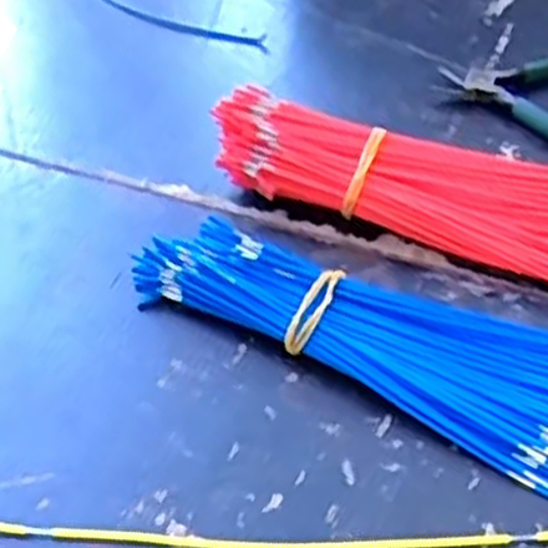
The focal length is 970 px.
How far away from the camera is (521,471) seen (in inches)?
15.42

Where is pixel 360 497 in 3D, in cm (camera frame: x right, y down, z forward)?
(3.5, 9.1, 39.1)

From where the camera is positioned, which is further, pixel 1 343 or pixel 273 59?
pixel 273 59

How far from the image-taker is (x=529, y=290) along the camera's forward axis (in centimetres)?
47.7

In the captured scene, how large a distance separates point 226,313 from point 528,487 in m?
0.160

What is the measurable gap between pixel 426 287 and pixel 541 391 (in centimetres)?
8.9

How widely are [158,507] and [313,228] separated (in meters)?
0.183

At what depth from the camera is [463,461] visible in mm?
402

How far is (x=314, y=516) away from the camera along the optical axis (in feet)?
1.264

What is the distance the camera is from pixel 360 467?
40.3 centimetres

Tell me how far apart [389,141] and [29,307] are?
0.206m

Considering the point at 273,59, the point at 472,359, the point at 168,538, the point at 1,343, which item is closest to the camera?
the point at 168,538

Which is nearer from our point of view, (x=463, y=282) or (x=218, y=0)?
(x=463, y=282)

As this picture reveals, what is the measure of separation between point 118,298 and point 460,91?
258 mm

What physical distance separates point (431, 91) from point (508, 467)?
0.960 ft

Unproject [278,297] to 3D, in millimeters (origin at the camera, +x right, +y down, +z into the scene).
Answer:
(2, 11, 455)

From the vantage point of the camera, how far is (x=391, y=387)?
16.58 inches

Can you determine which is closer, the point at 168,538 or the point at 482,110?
the point at 168,538

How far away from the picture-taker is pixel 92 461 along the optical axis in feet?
1.361

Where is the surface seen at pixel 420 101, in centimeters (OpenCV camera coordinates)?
(9.1, -10.7, 60.9)

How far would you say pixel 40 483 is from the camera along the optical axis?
40.6 cm

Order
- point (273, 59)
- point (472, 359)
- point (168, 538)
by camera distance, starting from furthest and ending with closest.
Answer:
point (273, 59) → point (472, 359) → point (168, 538)

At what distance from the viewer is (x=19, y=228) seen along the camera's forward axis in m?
0.532
